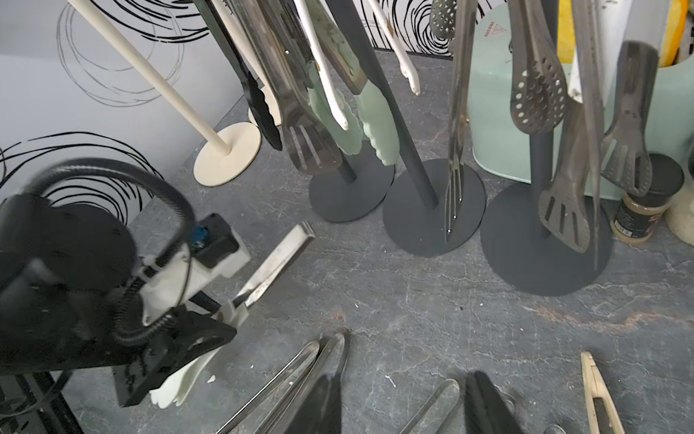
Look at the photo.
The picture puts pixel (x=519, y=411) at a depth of 34.2 centimetres.
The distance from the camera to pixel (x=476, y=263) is 42.1 centimetres.
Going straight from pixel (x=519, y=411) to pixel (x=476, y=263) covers 14.3 centimetres.
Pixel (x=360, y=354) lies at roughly 43.5 centimetres from the camera.
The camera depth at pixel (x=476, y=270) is 41.8 centimetres.
